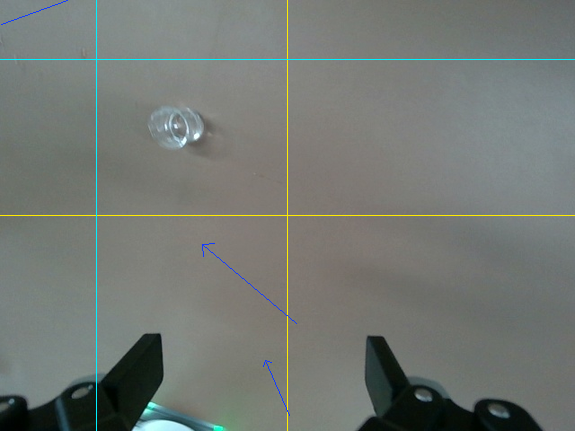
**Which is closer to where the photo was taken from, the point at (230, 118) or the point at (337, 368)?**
point at (230, 118)

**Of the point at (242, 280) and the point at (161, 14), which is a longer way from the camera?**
point at (242, 280)

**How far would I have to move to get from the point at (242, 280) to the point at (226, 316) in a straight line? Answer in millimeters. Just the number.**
73

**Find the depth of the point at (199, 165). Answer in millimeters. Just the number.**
484

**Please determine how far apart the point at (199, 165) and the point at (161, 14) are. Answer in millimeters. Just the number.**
191

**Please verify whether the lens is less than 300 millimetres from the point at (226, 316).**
no

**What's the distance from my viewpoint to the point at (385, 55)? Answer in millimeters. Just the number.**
415

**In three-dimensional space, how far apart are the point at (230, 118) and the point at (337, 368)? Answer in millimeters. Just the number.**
427

